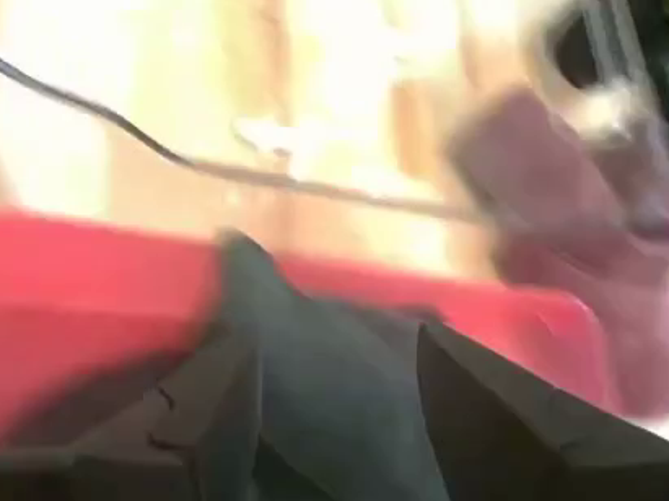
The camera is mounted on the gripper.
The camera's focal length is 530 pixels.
Need depth of pixel (118, 430) from the camera. (Unit: centimetres) Roughly is fine. Just the number.
=> 6
Relative to the camera, is pixel (450, 342) nearer than pixel (74, 304)?
=> yep
Check: pixel (36, 391) nearer than 10cm to camera?
=> nope
Looking at this photo, what's the depth of pixel (344, 113) in centimetres? Roughly is fine. Just the number.
=> 30
I want the depth gap: how far behind pixel (158, 275) is pixel (523, 248) in centimetres? Roughly is fine. Just the number.
=> 10
What is the direct line distance between pixel (523, 248) and pixel (36, 391) in centimetres? Roughly is fine. Just the number.
=> 26
